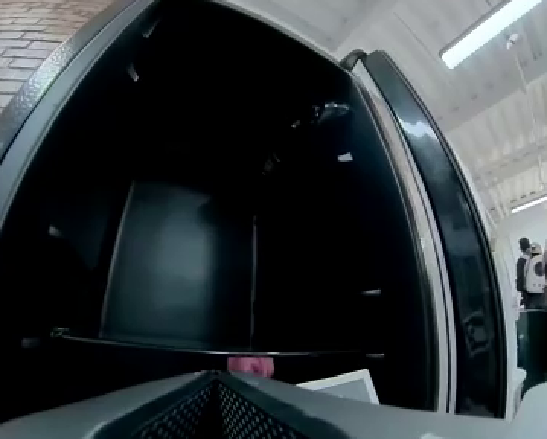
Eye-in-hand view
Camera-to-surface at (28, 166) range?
6.7 cm

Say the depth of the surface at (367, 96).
36.2 cm

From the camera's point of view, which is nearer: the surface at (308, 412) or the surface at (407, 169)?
The surface at (308, 412)

